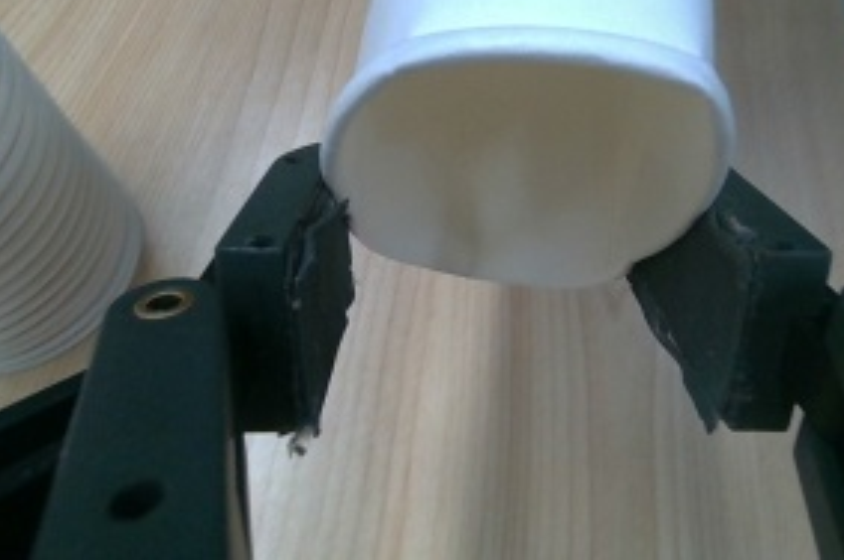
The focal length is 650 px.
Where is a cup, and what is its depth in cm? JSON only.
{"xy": [529, 135], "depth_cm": 7.9}
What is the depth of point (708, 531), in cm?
16.9
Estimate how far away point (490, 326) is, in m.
0.20
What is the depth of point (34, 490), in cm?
6.7
